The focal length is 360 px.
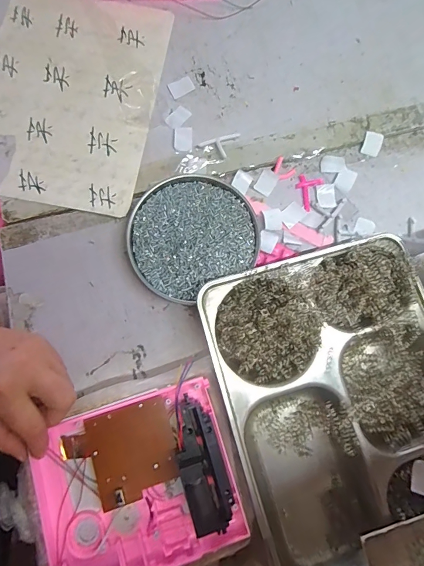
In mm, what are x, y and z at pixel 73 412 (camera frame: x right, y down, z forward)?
(-124, 113, 329)

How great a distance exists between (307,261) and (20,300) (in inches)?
11.76

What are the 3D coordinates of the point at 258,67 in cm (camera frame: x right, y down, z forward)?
(5.8, -26.7, 41.5)

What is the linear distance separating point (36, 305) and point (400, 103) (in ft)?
1.57

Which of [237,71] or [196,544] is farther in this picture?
[237,71]

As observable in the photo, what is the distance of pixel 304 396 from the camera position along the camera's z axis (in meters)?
0.38

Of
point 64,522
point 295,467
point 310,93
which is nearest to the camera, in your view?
point 64,522

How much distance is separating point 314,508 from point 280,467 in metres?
0.05

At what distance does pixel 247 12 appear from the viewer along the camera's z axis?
423 mm

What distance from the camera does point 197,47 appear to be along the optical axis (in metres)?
0.41

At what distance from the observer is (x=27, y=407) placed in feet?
0.96

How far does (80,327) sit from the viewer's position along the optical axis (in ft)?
1.24

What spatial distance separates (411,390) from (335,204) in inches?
7.94

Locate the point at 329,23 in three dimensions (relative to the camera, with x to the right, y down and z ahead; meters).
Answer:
(0.150, -0.333, 0.428)

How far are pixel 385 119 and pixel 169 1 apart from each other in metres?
0.31

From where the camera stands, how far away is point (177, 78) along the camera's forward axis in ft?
1.32

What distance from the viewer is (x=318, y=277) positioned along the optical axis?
35.5 centimetres

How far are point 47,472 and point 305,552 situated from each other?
0.24 meters

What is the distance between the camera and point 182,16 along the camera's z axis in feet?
1.36

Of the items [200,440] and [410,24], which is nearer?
[200,440]

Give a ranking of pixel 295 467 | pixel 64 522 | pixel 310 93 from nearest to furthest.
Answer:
pixel 64 522 < pixel 295 467 < pixel 310 93

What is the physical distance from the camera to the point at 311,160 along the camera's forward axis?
0.41 meters

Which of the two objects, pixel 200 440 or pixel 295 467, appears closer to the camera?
pixel 200 440
